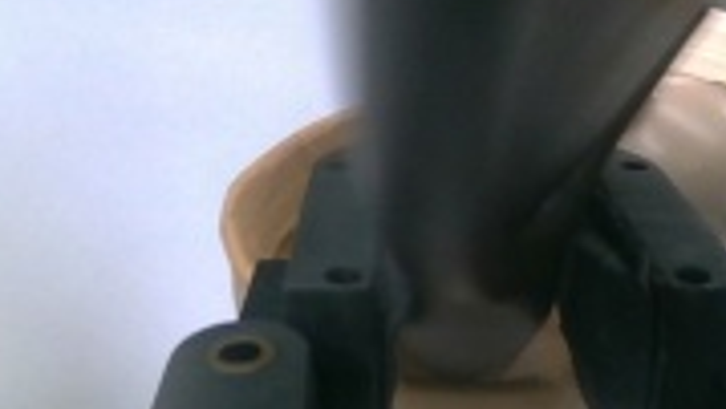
the spot at pixel (83, 6) observed depth: 0.41 meters.
depth of the spot at pixel (622, 184): 0.09 meters.
closest to lens, the spot at pixel (14, 281) or the spot at pixel (172, 38): The spot at pixel (14, 281).
the spot at pixel (318, 14) depth from viewpoint: 0.38 meters.
the spot at pixel (245, 62) z distance from camera: 0.35 meters.
camera depth of the spot at pixel (723, 30): 0.37 meters.
